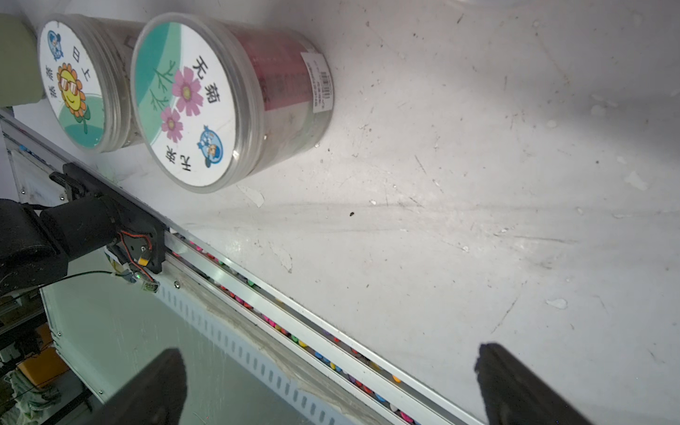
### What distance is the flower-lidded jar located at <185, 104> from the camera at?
15.0 centimetres

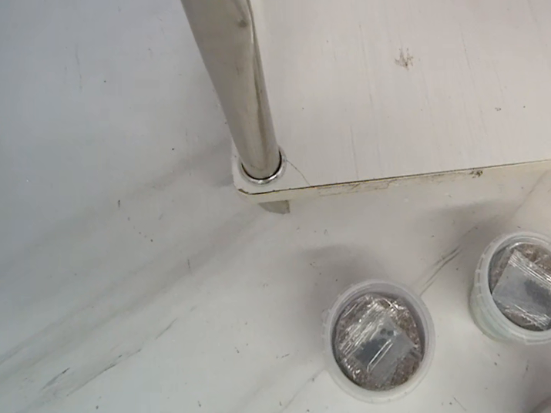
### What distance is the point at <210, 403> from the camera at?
37.5 centimetres

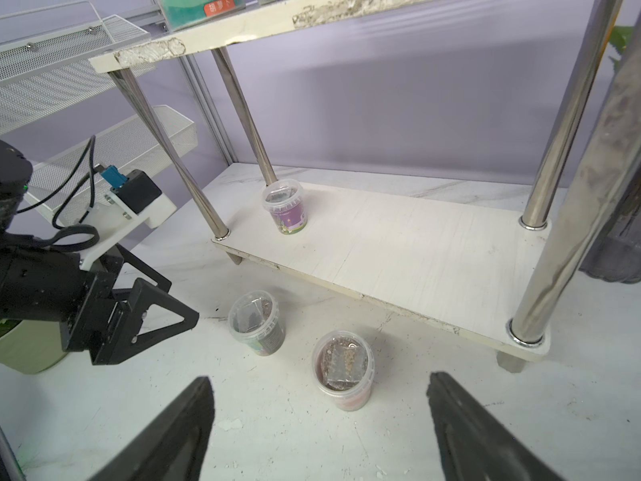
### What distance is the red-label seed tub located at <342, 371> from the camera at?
29.0 centimetres

